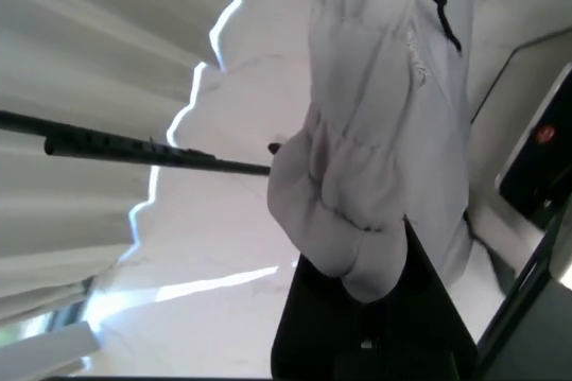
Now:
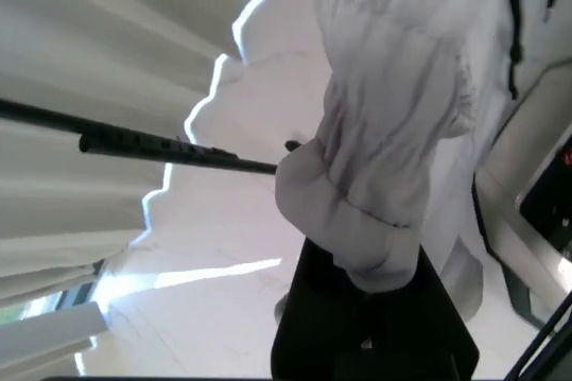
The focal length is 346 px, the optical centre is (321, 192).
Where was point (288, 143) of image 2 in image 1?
[270, 146]
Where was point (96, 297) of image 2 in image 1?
[87, 316]
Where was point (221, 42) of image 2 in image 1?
[199, 51]
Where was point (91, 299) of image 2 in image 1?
[82, 319]
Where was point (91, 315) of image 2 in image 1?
[82, 335]
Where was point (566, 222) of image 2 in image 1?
[548, 203]
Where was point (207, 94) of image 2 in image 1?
[188, 103]
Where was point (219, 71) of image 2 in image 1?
[198, 79]
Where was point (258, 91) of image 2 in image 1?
[238, 97]
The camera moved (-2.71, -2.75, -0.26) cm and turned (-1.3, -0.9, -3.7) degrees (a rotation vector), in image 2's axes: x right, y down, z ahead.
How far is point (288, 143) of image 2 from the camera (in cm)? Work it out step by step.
Match in image 1: (270, 146)
Lens distortion: small
Corrected for the turn = (270, 146) rotated by (1.3, 0.9, 3.7) degrees = (279, 135)
Shift in x = 279 - 288 = -9 px, too small to triangulate
Estimated depth ≈ 114.9 cm
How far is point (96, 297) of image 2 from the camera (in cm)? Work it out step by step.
Match in image 1: (87, 316)
Lens distortion: small
Corrected for the turn = (87, 316) rotated by (1.3, 0.9, 3.7) degrees = (89, 291)
Shift in x = 89 - 96 = -7 px, too small to triangulate
Estimated depth ≈ 157.5 cm
